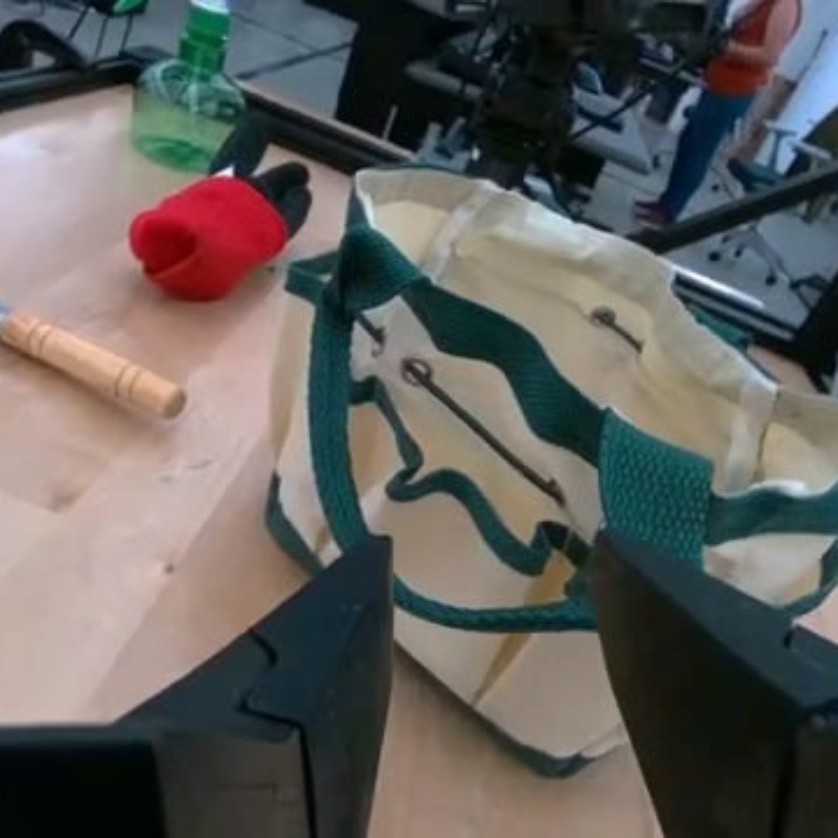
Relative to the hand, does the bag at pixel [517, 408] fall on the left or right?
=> right
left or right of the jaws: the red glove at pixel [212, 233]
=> left
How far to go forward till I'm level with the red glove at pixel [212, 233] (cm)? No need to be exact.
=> 33
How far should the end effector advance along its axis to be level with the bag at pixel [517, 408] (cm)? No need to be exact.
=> 6
